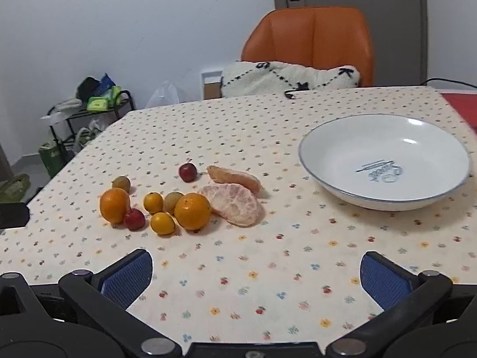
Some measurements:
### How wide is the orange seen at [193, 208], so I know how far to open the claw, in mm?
roughly 39 millimetres

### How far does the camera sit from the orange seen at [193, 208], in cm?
roughly 33.1 centimetres

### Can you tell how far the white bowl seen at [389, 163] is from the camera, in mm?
roughly 390 millimetres

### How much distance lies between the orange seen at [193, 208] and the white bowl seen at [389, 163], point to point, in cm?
roughly 24.7 centimetres

